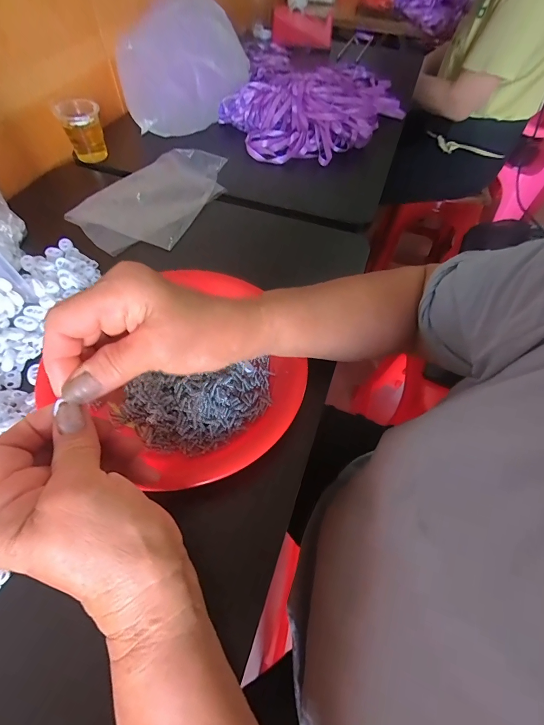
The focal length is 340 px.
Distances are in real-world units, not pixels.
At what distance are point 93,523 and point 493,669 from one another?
18.7 centimetres

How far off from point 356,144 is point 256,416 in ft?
1.724

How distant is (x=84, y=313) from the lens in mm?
182

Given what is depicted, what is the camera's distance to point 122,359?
0.637 ft

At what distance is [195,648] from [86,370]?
0.155m

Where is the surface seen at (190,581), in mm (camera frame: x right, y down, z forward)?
(-43, 117, 184)

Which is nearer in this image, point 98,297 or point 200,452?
point 98,297

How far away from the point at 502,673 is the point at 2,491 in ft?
0.776

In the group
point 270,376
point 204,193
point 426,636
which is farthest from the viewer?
point 204,193

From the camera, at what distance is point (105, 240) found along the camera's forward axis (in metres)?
0.433

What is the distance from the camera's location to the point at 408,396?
791mm

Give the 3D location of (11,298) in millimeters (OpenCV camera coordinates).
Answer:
(-265, -65, 350)

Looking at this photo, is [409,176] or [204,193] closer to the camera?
[204,193]

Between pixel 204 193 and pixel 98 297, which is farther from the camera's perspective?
pixel 204 193

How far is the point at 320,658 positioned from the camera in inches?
10.23

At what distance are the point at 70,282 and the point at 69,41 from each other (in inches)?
17.59

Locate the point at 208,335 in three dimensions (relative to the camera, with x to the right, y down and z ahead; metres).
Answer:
(-0.037, -0.016, 0.200)

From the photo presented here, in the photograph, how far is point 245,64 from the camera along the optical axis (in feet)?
2.083

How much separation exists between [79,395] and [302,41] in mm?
1074

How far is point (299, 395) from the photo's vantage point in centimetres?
30.5

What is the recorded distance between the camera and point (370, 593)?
22.7cm

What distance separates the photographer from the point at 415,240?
1.555m

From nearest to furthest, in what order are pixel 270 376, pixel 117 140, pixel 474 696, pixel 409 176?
pixel 474 696 < pixel 270 376 < pixel 117 140 < pixel 409 176
